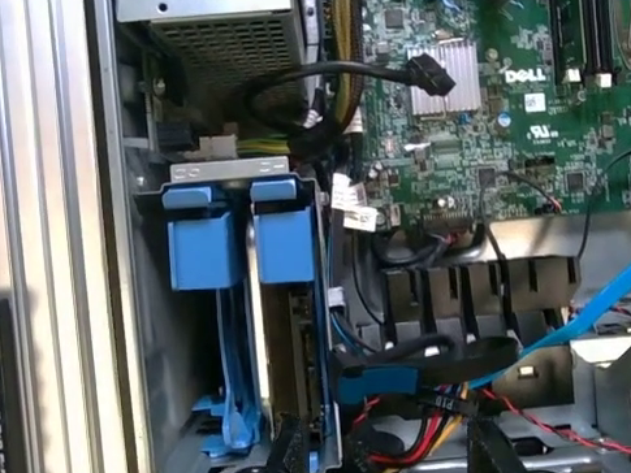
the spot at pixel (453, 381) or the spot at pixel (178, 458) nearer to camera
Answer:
spot at pixel (453, 381)
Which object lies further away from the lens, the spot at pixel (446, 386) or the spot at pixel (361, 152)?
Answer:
spot at pixel (361, 152)
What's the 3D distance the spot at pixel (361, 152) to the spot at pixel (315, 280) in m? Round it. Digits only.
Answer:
0.10
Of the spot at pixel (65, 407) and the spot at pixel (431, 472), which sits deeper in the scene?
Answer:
spot at pixel (65, 407)
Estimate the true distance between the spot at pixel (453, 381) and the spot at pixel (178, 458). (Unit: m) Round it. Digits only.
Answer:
0.12
